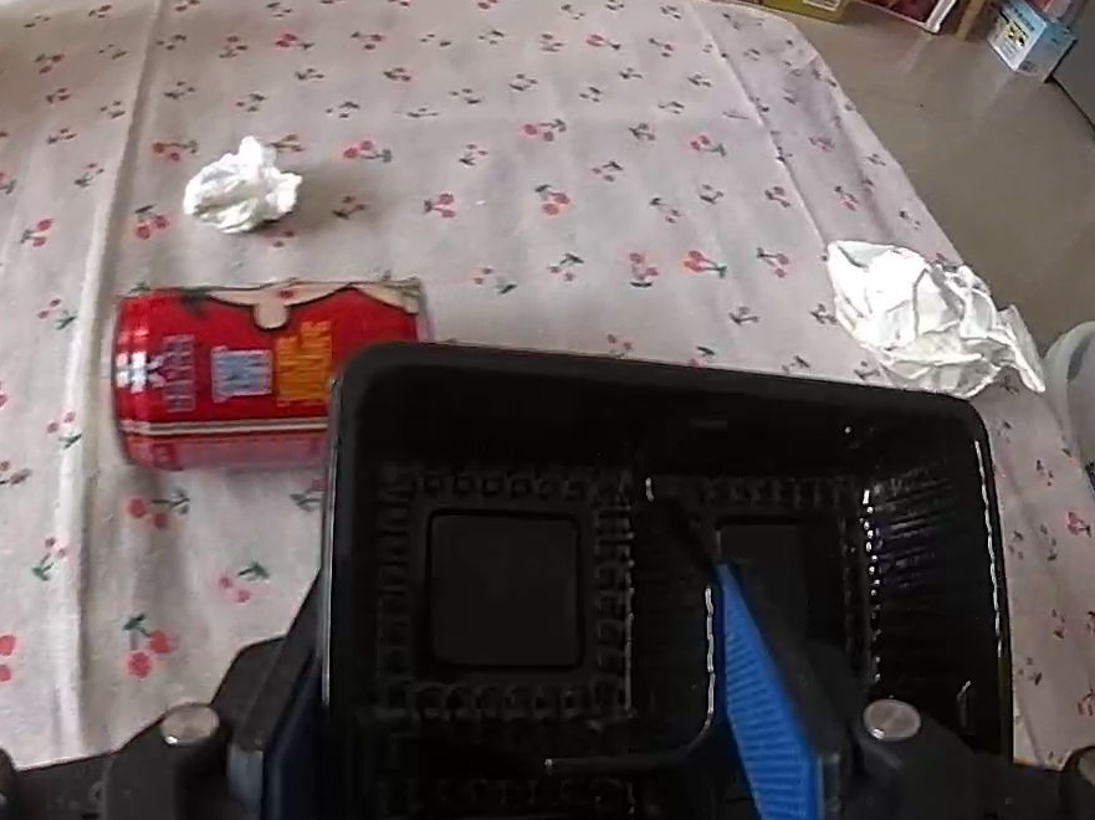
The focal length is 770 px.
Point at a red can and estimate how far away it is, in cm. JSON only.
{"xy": [219, 374], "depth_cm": 17.9}
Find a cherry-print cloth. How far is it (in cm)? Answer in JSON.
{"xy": [619, 195], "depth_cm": 31.3}
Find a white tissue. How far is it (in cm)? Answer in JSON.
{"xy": [930, 324], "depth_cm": 26.3}
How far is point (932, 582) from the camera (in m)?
0.126
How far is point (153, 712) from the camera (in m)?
0.170
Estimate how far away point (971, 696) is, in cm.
11.1
